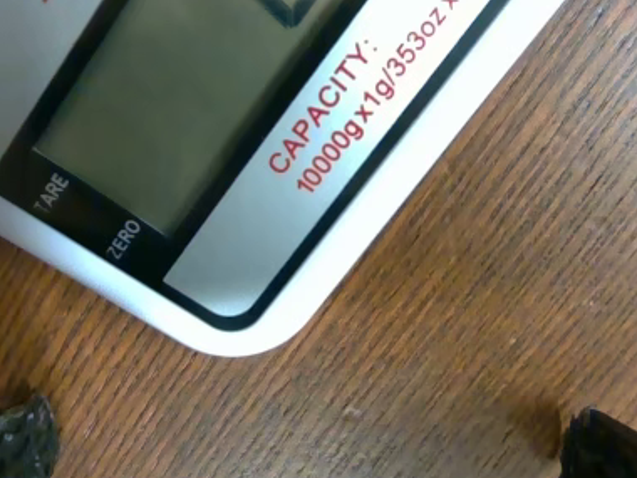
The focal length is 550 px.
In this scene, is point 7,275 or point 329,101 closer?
point 329,101

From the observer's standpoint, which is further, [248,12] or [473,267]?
[473,267]

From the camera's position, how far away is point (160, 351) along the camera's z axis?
0.314 feet

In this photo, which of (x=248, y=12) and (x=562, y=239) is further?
(x=562, y=239)

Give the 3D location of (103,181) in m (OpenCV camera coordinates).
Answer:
(-0.028, -0.007, 0.070)

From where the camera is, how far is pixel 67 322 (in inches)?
3.71

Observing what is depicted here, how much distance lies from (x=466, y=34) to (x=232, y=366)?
65 millimetres

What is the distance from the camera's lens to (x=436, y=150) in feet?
0.24

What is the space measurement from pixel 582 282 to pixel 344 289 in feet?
0.14

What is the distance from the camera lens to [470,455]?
101mm

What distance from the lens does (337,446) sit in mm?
100

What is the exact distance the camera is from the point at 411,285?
9.4 centimetres

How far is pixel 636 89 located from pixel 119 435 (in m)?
0.11

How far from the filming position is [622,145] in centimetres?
8.9

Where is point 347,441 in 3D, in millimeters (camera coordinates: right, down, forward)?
(5, 37, 100)

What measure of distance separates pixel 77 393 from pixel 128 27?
0.07 metres

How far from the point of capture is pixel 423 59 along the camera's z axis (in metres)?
0.07

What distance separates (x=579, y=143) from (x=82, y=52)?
75 mm

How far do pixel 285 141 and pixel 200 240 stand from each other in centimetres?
1.8

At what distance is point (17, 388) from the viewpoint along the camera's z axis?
0.10m

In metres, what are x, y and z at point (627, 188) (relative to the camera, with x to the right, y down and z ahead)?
(0.052, -0.008, 0.090)
